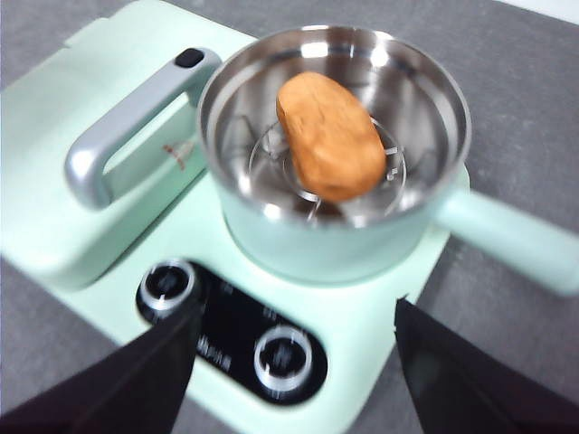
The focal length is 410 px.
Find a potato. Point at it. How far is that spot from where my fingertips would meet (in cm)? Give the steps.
Where the fingertips would meet: at (300, 313), depth ≈ 12.3 cm
Potato: at (338, 157), depth ≈ 23.1 cm
Ahead = object depth − fingertip depth = 23.1 − 12.3 = 10.8 cm
Right of the fingertips ≈ 2.3 cm
Down from the fingertips ≈ -6.3 cm
Straight-line distance = √(ahead² + right² + down²) = √(10.8² + 2.3² + (-6.3)²) = 12.7 cm
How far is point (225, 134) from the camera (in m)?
0.26
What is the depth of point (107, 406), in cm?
7.4
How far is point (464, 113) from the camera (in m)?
0.23
